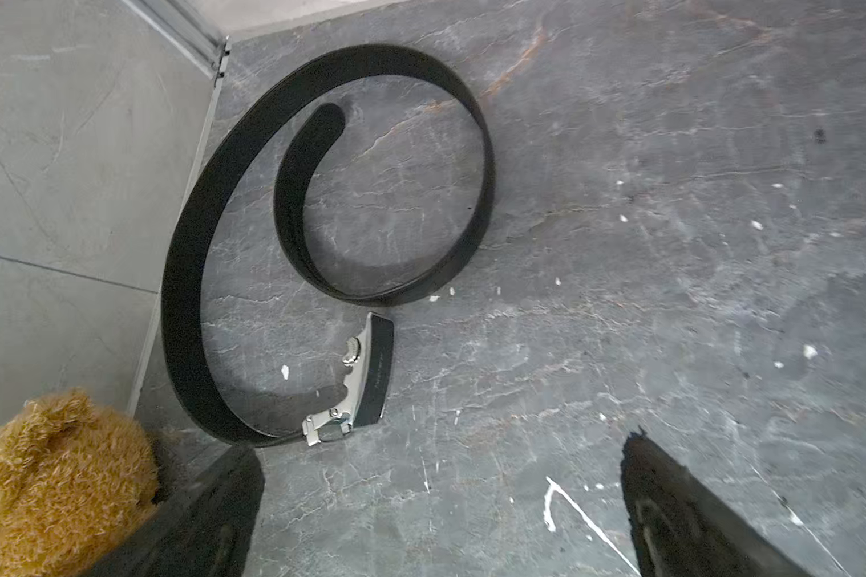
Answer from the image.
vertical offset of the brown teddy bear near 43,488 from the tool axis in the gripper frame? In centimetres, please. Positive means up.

-12.6

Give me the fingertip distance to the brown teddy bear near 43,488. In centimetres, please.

27.6

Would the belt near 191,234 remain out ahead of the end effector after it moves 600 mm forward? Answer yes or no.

no

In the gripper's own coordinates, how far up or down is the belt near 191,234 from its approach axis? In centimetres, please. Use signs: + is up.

-5.4

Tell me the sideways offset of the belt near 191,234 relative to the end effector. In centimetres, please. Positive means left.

22.9

